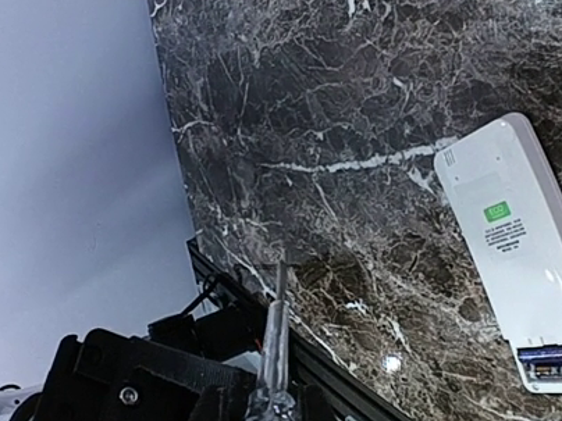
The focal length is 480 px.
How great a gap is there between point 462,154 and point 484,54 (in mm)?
48

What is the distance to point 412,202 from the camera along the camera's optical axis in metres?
0.276

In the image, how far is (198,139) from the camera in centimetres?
56.3

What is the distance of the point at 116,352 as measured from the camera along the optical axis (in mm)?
163

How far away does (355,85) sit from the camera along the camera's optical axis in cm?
28.6

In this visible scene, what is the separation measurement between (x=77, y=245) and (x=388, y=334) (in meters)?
0.493

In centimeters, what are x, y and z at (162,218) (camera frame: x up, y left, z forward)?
(-1.4, 18.0, 71.1)

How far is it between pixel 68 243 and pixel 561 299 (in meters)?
0.634

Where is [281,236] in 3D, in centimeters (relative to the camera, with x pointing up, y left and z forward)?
(-2.5, -0.1, 44.8)

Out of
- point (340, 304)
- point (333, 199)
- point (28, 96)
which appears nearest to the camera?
point (333, 199)

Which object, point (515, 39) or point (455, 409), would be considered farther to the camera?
point (455, 409)

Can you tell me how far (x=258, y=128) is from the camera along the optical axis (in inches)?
16.54

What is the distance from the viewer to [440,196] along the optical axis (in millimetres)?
253

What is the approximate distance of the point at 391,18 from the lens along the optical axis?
239 mm

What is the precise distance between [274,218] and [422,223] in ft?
0.639

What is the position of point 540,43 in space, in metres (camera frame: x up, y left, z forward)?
(0.067, -0.109, 0.170)

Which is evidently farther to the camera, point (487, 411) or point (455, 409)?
point (455, 409)

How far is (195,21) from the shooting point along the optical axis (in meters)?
0.467

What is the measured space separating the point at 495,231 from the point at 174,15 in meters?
0.448

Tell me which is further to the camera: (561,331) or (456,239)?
(456,239)

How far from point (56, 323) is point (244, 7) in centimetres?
54.9

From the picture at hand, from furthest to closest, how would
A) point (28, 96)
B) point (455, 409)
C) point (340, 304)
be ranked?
point (28, 96) > point (340, 304) > point (455, 409)

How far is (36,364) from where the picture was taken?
65.7cm
